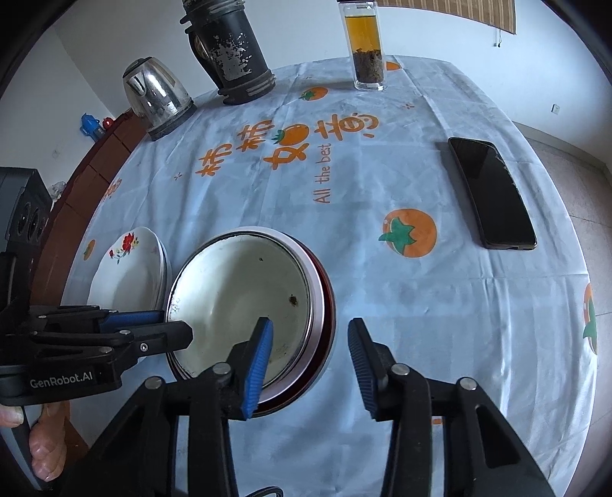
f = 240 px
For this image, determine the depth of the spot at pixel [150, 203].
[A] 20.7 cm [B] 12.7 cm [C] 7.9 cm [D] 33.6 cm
D
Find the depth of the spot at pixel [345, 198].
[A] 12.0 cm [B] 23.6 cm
B
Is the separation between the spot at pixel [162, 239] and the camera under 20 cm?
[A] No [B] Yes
A
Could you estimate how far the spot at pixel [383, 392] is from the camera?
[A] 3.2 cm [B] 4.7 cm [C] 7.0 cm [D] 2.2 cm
C
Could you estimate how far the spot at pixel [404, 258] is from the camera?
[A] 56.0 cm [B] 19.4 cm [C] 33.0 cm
B
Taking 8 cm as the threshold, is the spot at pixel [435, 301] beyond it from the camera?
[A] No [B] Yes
B
